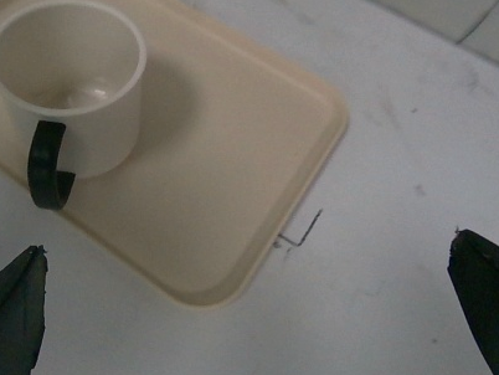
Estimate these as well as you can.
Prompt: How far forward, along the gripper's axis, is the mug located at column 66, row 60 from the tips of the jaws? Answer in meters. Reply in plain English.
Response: The mug located at column 66, row 60 lies ahead of the gripper tips, along the gripper axis, by 0.267 m.

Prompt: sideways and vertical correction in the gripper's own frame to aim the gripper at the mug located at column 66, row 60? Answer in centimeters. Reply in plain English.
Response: The sideways and vertical offset from the gripper's axis to the mug located at column 66, row 60 is 9.7 cm to the left and 6.3 cm down.

